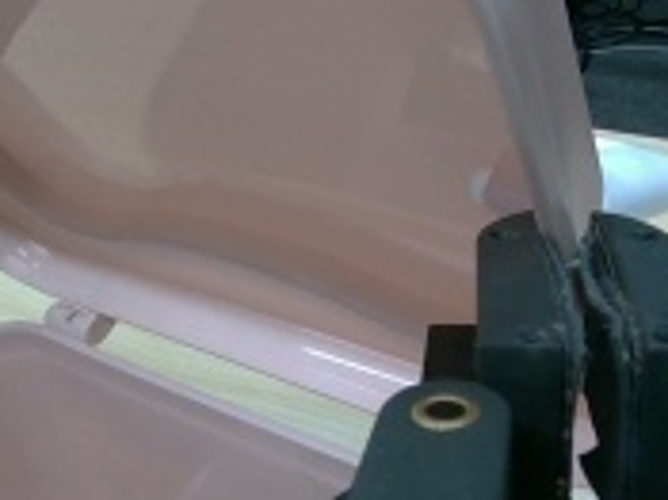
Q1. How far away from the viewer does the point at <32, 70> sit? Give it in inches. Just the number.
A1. 7.8

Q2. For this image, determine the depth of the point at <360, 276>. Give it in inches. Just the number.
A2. 7.4

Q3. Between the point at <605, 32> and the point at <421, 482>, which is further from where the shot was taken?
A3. point at <605, 32>

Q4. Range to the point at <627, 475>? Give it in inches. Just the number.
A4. 2.9

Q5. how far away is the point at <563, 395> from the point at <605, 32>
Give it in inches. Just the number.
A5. 83.3

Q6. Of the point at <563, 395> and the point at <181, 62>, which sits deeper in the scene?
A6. point at <181, 62>

